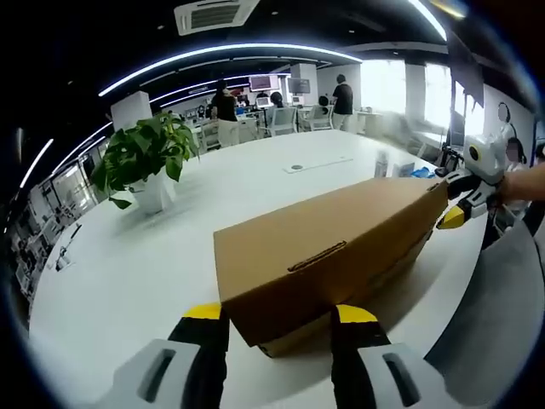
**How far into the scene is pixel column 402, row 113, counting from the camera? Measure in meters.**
Pixel column 402, row 113 has a depth from the camera of 3.04 meters.

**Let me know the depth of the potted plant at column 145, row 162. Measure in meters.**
Measured from the camera, the potted plant at column 145, row 162 is 0.34 meters away.

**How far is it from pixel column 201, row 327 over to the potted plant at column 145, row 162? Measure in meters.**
The potted plant at column 145, row 162 lies at a distance from pixel column 201, row 327 of about 0.45 meters.

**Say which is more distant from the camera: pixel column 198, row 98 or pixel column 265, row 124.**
Of pixel column 198, row 98 and pixel column 265, row 124, the one farther from the camera is pixel column 198, row 98.

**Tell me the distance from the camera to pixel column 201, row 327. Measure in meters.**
The distance between the lens and pixel column 201, row 327 is 0.07 meters.

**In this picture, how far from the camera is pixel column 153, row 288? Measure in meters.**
From the look of it, pixel column 153, row 288 is 0.25 meters from the camera.

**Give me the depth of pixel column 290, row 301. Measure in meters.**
The distance from the camera to pixel column 290, row 301 is 0.09 meters.

